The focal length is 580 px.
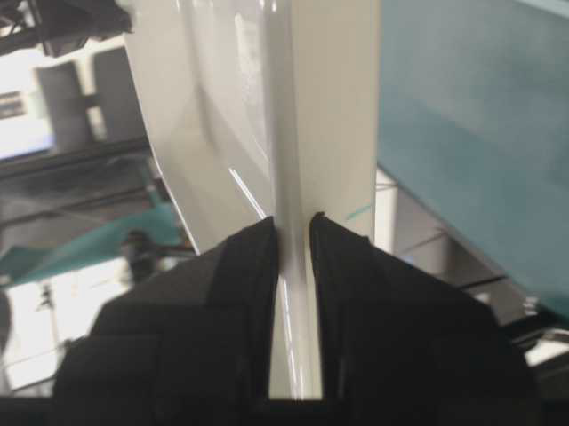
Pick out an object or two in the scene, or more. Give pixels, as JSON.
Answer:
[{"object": "case", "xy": [267, 106]}]

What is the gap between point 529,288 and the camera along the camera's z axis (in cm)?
63.1

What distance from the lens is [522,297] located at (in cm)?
65.8

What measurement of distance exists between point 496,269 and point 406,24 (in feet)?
1.051

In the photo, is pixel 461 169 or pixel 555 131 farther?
pixel 461 169

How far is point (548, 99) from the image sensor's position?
0.532 meters

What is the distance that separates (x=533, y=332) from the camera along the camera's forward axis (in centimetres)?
63.5

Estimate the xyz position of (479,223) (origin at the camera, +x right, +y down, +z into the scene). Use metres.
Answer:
(0.234, 0.001, 0.685)

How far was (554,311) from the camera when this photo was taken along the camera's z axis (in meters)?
0.603

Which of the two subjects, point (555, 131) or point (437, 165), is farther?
point (437, 165)

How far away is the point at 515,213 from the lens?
62.0 centimetres

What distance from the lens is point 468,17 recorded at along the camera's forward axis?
23.99 inches

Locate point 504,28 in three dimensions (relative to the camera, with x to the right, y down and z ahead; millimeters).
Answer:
(217, -189, 563)

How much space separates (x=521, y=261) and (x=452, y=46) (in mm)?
250

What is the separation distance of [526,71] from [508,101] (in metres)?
0.043

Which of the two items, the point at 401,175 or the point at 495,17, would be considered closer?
the point at 495,17

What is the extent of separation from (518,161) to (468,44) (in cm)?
13.7

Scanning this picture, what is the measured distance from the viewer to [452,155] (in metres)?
0.700
